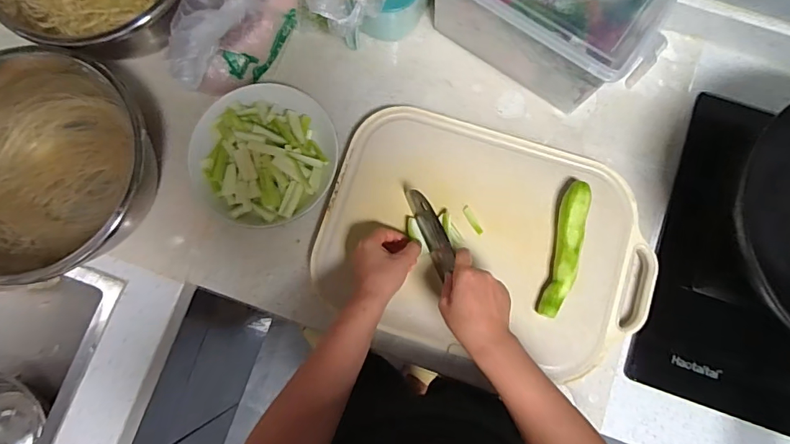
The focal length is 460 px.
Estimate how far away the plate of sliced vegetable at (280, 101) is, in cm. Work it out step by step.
Opposite edges: (188, 153), (339, 153)
True span ≈ 20.8 cm
Span in the image = 339 − 188 = 151 px
Distance from the camera = focal length × true span ÷ span in the image = 460 × 20.8 ÷ 151 = 63.4 cm
